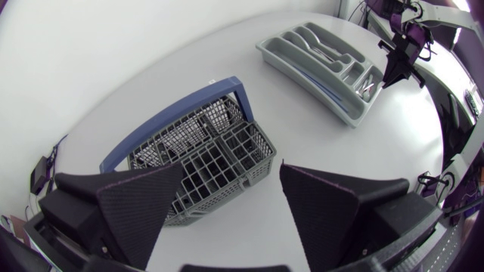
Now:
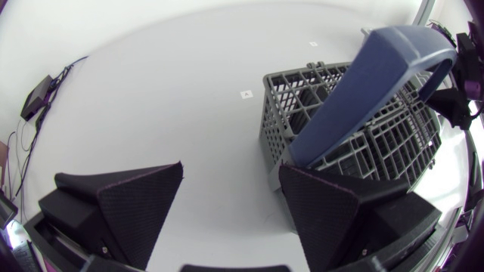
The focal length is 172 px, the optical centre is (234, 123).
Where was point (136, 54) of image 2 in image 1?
[98, 130]
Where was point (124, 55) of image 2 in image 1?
[91, 132]
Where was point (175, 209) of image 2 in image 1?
hidden
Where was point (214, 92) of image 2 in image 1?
hidden
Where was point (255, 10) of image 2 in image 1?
[170, 63]
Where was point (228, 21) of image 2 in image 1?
[150, 84]
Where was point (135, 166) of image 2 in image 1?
hidden
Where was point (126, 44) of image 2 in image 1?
[90, 121]
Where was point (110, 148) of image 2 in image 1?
hidden
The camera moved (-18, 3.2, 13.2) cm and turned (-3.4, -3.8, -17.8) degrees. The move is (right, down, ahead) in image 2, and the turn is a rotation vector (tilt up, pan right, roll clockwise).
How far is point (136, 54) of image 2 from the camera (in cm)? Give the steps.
Same point in image 1: (98, 130)
Lens distortion: too large to triangulate
Depth ≈ 36.6 cm
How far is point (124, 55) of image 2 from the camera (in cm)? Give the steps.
Same point in image 1: (91, 132)
Lens distortion: too large to triangulate
Depth ≈ 37.2 cm
